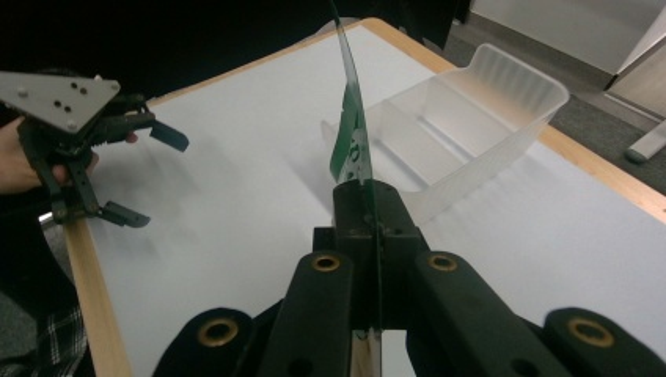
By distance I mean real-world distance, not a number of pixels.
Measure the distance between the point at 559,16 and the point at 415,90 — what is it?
1.54 metres

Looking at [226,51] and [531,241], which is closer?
[531,241]

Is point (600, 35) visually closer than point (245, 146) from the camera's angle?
No

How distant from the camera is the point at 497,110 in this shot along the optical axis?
1.414 feet

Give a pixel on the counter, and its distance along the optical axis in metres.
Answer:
(236,195), 0.392 metres

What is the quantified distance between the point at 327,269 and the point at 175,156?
415 mm

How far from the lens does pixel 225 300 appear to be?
12.61 inches

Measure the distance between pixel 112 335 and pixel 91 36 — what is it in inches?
44.55

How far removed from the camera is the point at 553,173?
398 millimetres

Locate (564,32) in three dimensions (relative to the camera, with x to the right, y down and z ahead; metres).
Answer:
(1.030, -0.691, 1.501)

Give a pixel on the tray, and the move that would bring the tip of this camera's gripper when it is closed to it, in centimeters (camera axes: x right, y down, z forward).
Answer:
(472, 124), offset (16.1, -8.4, 30.2)

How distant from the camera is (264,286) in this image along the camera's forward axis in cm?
32.8

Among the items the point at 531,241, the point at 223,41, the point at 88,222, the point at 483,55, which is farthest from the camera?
the point at 223,41

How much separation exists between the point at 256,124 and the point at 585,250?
0.40 meters

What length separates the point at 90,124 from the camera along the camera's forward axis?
0.29 metres

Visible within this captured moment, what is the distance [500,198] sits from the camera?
0.38m

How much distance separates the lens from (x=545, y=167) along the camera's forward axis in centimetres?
40.4

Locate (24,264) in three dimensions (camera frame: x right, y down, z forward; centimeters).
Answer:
(-37.2, 9.3, 40.9)

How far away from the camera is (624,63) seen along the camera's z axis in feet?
4.62
